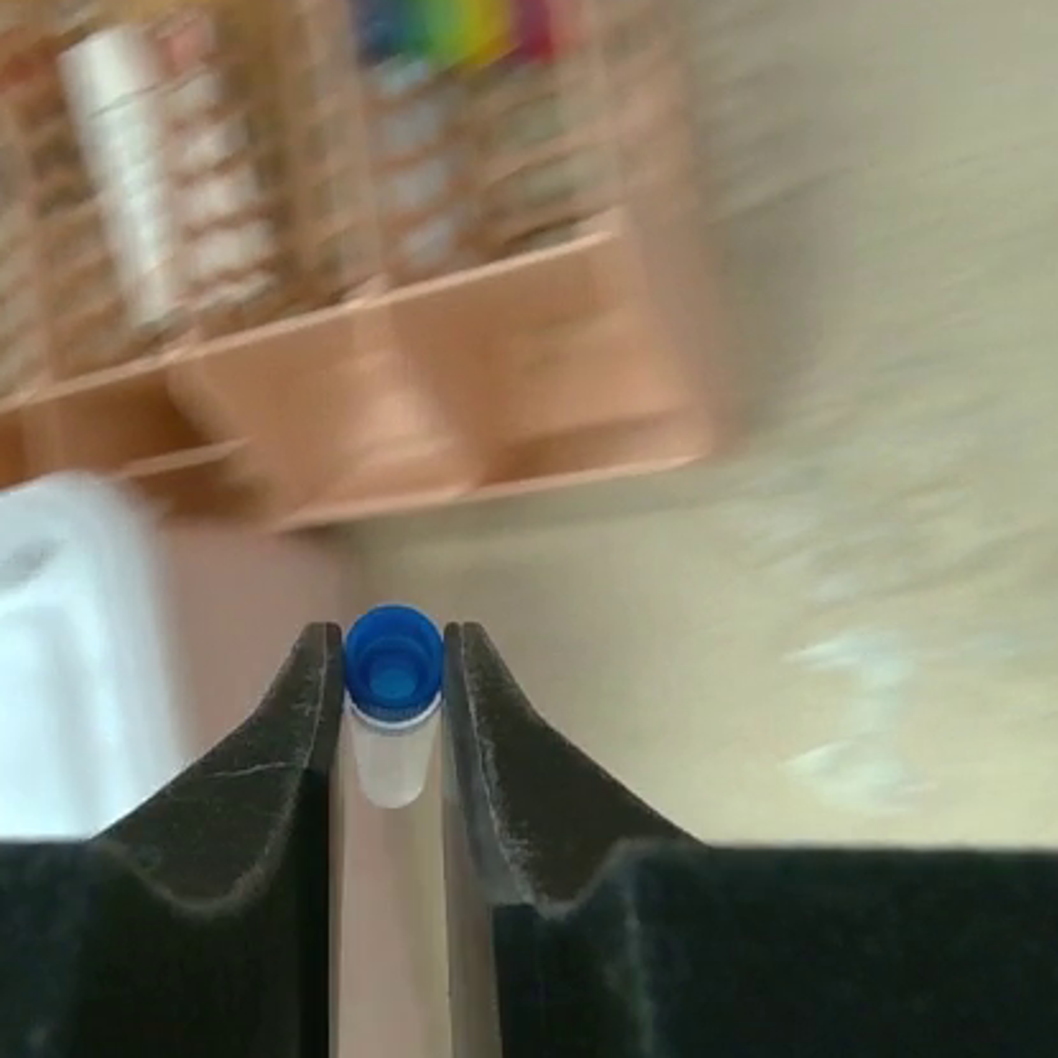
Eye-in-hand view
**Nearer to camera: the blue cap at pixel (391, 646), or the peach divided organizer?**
Pretty sure it's the blue cap.

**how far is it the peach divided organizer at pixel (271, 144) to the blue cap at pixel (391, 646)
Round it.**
35 centimetres or so.

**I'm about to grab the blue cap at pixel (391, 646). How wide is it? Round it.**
Best guess: 1 centimetre.

